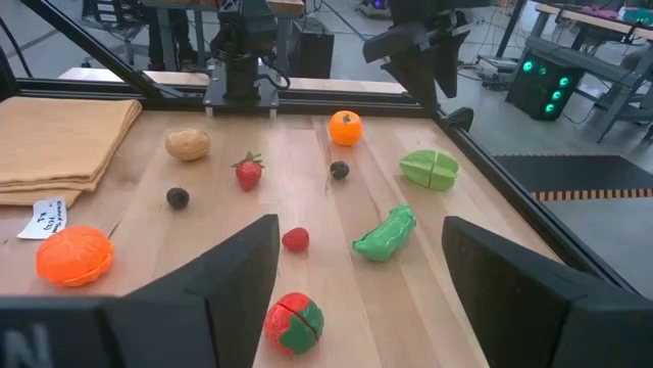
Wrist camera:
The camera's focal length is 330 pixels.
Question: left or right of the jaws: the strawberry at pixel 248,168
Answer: Left, judging by the image.

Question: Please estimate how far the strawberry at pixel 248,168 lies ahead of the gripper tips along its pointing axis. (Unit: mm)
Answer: I'd say 286 mm.

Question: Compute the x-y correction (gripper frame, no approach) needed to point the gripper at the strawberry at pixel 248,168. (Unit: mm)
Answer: Move 105 mm left and 71 mm down.

